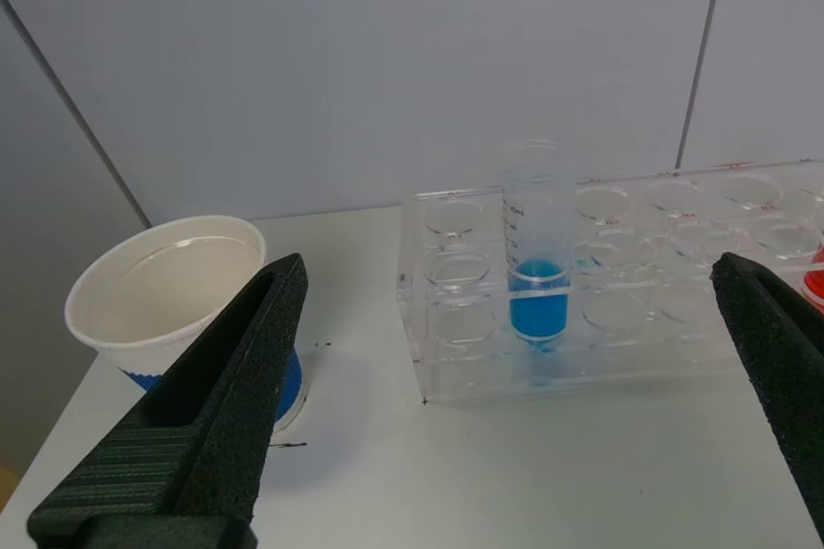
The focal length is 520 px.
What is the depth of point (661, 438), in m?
0.25
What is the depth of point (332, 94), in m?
0.34
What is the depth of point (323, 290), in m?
0.35
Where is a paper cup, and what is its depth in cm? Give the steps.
Pixel: (157, 286)
Endpoints: (97, 351), (221, 216)
Size in the image = √((221 - 97)² + (351 - 216)²) = 183 px
Real size ≈ 8.5 cm
Depth = focal length · real size / size in the image = 520 · 8.5 / 183 = 24.2 cm
